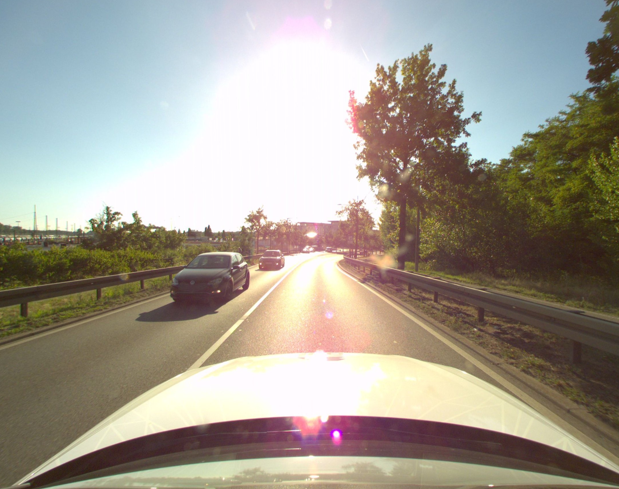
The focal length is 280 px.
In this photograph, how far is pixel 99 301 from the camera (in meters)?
7.59

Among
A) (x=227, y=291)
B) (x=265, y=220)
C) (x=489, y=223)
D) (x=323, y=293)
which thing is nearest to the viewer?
(x=227, y=291)

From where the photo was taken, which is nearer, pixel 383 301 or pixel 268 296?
pixel 383 301

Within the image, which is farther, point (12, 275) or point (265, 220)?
point (265, 220)

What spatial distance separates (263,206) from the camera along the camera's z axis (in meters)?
36.8

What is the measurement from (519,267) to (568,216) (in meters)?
5.18

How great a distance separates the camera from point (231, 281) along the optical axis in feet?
29.4

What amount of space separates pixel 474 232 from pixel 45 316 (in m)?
18.5

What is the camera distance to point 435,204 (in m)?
12.1

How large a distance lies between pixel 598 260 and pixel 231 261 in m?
15.8

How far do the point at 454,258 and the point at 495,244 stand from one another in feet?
11.8

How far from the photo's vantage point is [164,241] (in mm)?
24347

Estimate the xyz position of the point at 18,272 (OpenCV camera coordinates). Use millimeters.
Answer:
(-10098, 963, 9943)

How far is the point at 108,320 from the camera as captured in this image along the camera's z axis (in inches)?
247

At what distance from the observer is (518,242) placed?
13.4 meters

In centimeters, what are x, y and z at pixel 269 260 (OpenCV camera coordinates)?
(-311, 128, 2207)

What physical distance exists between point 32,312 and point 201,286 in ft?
11.9

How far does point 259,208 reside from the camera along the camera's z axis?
3675cm

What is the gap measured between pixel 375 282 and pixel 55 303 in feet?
34.1

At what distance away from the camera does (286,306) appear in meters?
7.42

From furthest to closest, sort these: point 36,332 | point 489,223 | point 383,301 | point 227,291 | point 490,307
1. point 489,223
2. point 227,291
3. point 383,301
4. point 36,332
5. point 490,307

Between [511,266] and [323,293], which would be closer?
[323,293]

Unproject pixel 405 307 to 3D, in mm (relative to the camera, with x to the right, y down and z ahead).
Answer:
(2448, 1584, 7013)
